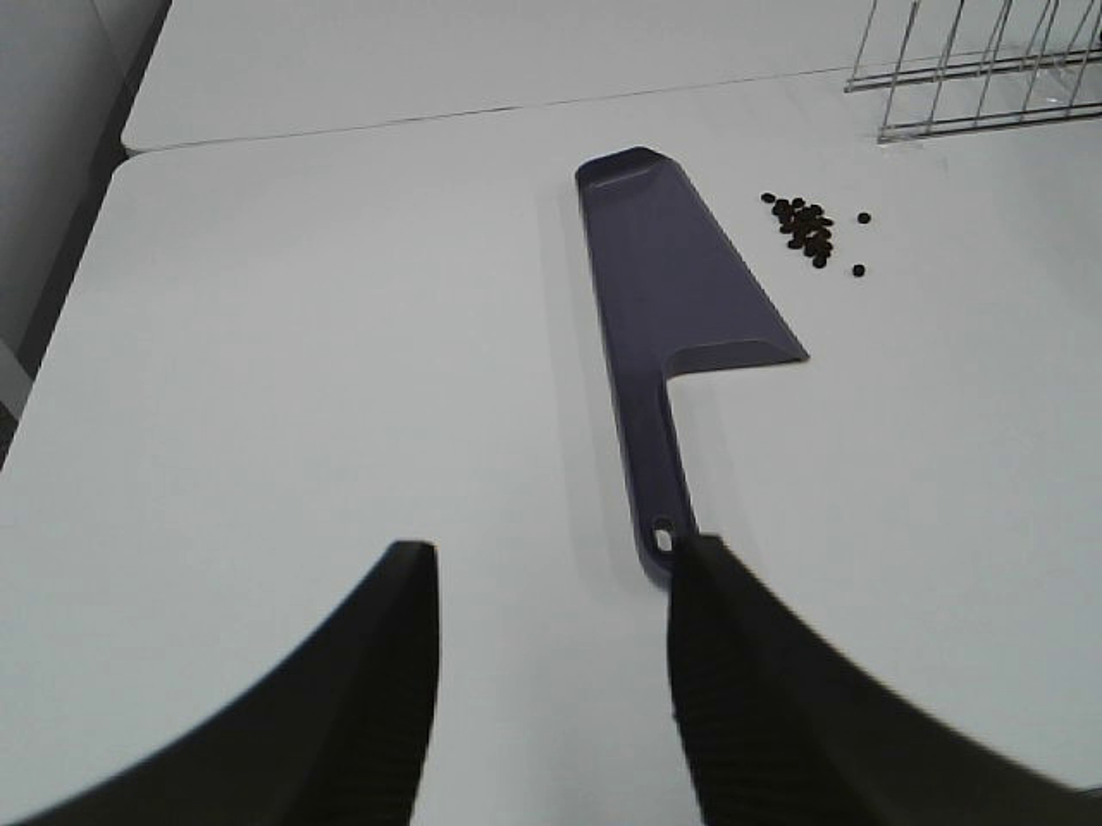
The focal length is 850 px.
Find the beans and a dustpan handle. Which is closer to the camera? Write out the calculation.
Beans: pixel (806, 226), depth ≈ 44.6 cm
Dustpan handle: pixel (663, 499), depth ≈ 34.8 cm
Comparison: 34.8 < 44.6
Answer: dustpan handle
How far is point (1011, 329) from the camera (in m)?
0.396
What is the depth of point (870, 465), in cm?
35.3
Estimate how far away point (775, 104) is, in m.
0.522
